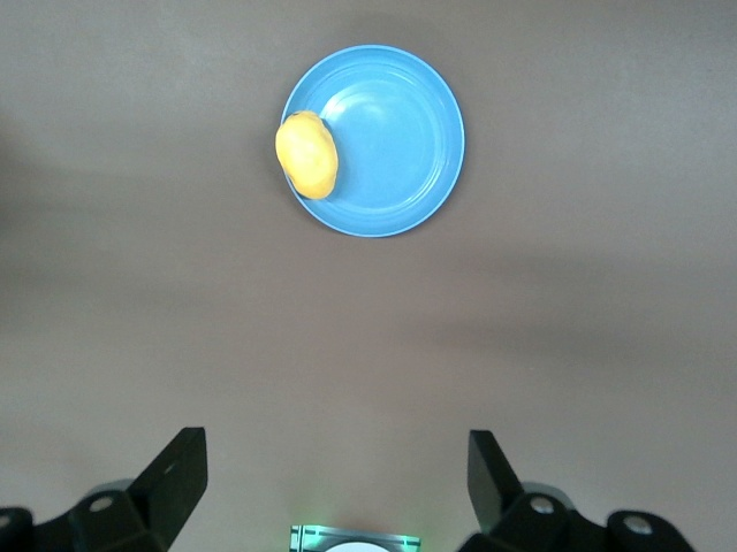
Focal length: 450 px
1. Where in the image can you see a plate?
[392, 151]
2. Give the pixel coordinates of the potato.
[308, 155]
